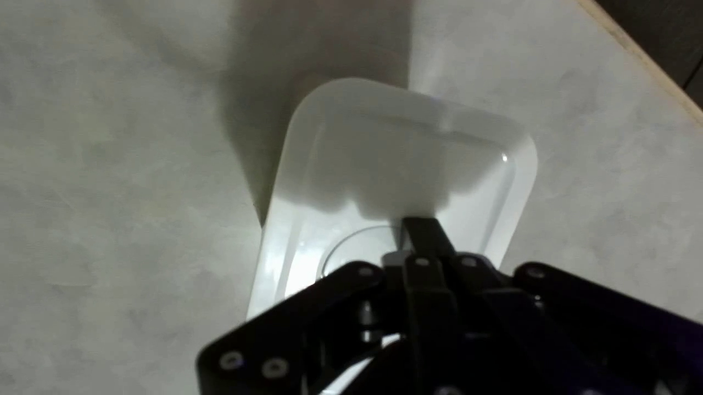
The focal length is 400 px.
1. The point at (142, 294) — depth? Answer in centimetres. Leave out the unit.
34.2
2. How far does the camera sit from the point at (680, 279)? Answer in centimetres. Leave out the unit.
42.8
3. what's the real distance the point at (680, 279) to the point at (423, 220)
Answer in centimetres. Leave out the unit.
42.0
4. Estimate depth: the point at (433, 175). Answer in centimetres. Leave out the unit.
16.5
